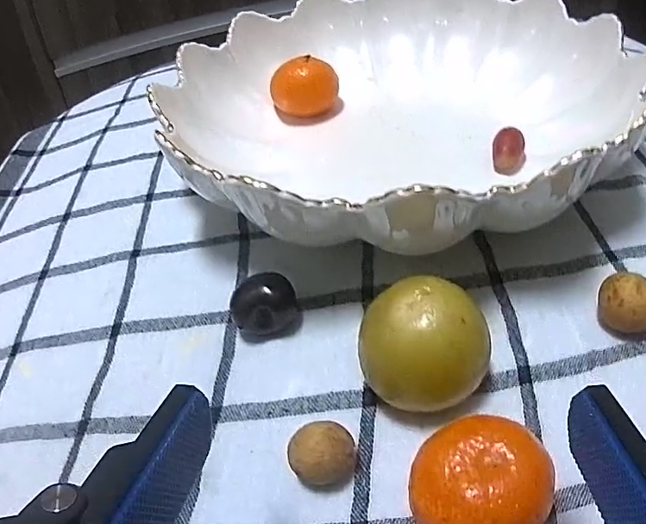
Q: What's the distance to the point at (49, 264) from the camera position? A rough figure will do.
A: I'd say 28 cm.
Q: I want to know how far the point at (616, 369) is from the camera. A rough figure will do.
A: I'd say 18 cm.
Q: Estimate the true distance between the point at (616, 369) and the point at (49, 264). A rough figure will do.
A: The distance is about 30 cm.
Q: How far back from the lens is the point at (269, 493)? A rough figure will do.
A: Its depth is about 17 cm.
